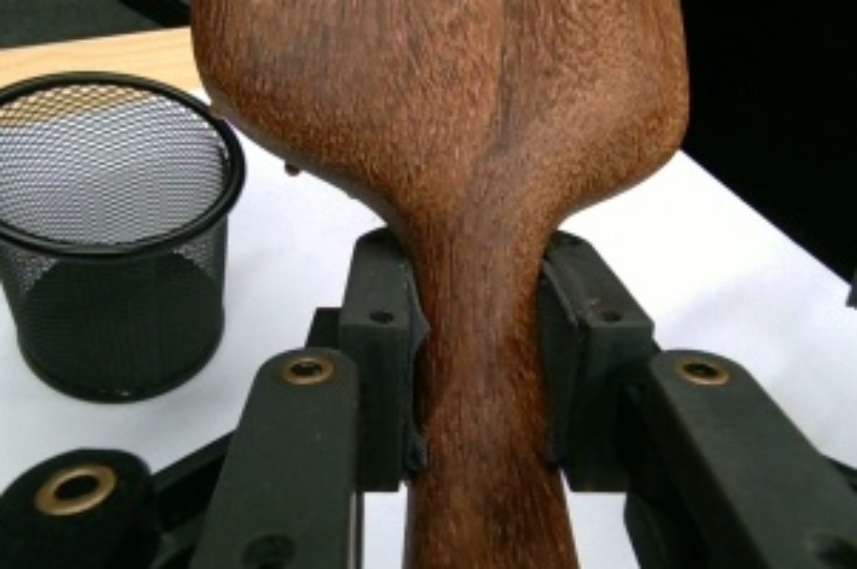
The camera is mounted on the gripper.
The breadth of the cup at (92, 169) is about 9 centimetres.
